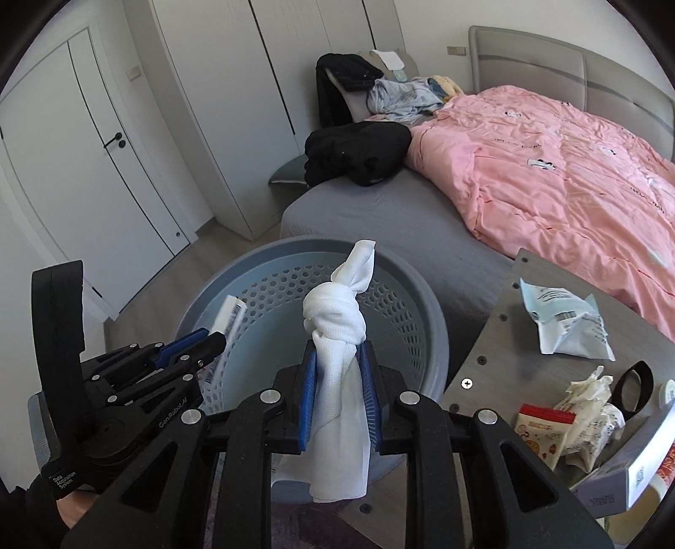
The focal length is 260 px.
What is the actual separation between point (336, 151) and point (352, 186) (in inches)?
4.34

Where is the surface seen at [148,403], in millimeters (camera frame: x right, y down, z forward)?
(-104, 66, 102)

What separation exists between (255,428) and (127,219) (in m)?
1.860

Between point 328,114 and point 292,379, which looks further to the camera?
point 328,114

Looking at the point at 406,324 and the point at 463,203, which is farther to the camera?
the point at 463,203

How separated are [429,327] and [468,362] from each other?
46 millimetres

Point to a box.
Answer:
(632, 468)

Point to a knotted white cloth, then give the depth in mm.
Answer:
[335, 308], 127 mm

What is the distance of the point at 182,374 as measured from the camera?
0.138 meters

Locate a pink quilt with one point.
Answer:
(549, 169)

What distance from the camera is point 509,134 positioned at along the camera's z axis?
70.8 cm

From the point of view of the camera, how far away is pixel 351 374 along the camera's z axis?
11.4cm

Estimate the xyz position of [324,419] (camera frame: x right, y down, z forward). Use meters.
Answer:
(-0.006, 0.059, 0.102)

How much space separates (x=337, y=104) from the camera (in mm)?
1243

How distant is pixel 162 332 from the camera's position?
1.178 m

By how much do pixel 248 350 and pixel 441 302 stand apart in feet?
1.029

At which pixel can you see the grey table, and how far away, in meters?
(498, 346), 0.183 meters

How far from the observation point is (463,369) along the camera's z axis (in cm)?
18.0

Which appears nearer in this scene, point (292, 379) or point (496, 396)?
point (292, 379)

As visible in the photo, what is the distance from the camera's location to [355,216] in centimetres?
58.1

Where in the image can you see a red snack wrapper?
[540, 431]

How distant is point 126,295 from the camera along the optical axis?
1.424 meters

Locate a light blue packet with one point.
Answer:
(565, 320)
